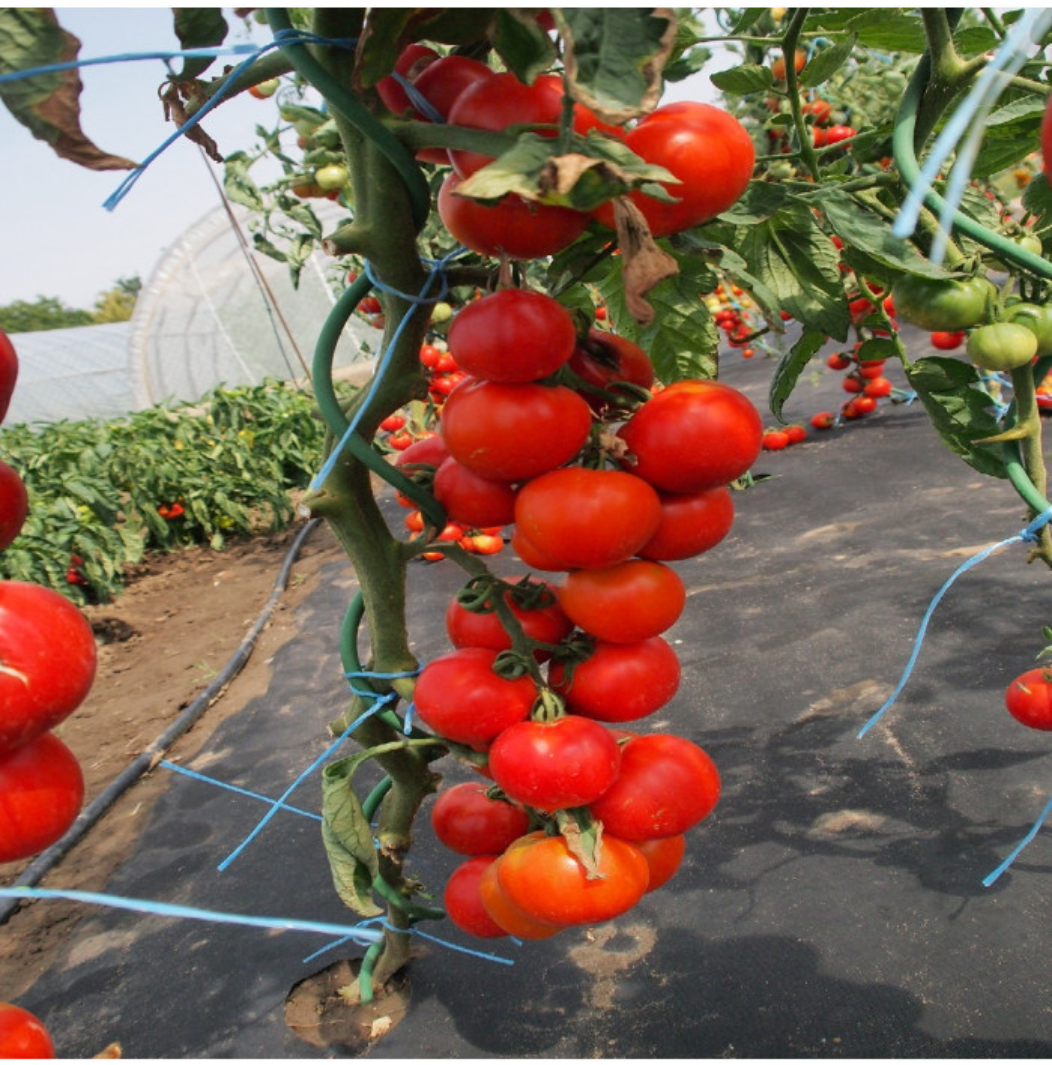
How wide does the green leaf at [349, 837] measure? 34 millimetres
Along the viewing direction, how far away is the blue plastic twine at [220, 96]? 762 millimetres
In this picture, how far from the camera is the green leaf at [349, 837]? 905 millimetres
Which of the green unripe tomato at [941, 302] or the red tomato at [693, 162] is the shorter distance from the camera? The red tomato
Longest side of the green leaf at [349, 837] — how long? 105 millimetres
